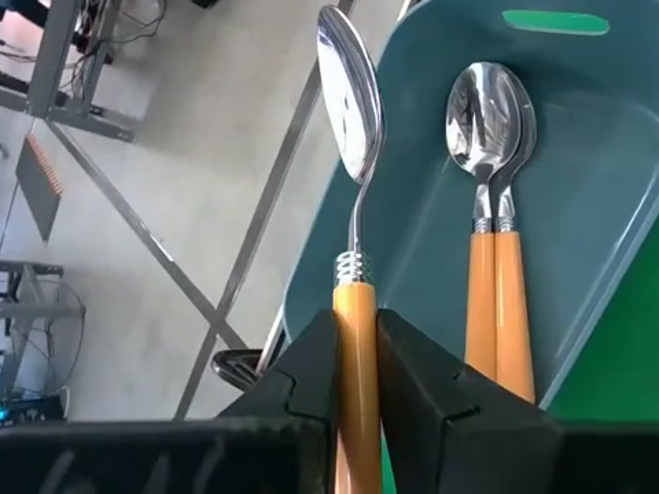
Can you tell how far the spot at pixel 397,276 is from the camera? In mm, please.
Roughly 297mm from the viewpoint.

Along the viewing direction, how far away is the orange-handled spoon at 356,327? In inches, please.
It's about 3.8in away.

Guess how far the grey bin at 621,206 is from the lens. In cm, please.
The camera is 22.2cm from the grey bin at 621,206.

